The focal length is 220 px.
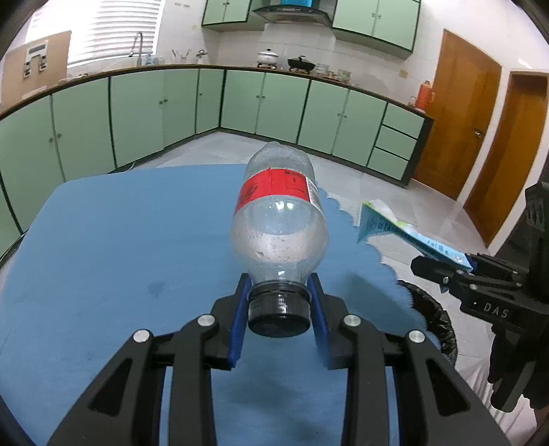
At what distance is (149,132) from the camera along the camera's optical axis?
1.394 metres

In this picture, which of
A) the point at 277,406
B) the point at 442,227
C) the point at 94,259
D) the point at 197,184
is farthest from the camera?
the point at 442,227

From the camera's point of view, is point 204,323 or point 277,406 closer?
point 204,323

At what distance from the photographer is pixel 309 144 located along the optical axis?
6.748ft

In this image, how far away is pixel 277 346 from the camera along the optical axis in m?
0.162

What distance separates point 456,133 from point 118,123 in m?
3.296

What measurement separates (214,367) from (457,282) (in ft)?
0.585

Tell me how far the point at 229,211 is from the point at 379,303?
8.82 inches

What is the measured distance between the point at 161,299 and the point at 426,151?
110.85 inches

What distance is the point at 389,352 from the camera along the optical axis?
6.0cm

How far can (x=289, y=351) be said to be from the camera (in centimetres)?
15.9

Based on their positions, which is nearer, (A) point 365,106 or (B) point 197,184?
(B) point 197,184

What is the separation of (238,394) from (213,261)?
138mm

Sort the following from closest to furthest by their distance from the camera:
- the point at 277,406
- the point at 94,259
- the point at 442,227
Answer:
the point at 277,406 < the point at 94,259 < the point at 442,227

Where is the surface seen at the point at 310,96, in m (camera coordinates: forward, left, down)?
(1.786, -0.334, -1.192)

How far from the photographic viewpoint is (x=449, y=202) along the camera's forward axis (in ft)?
6.471

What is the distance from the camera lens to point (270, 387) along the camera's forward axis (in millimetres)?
132

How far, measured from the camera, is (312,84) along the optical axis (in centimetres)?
171.7

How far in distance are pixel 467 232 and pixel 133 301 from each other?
241.6cm

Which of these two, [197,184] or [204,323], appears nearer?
[204,323]

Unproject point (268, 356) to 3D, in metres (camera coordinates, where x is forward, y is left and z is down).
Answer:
(0.154, 0.005, 0.108)

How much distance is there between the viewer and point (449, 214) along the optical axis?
66.72 inches

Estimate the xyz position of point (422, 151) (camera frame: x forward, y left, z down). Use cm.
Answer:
(163.1, -138.1, -68.4)
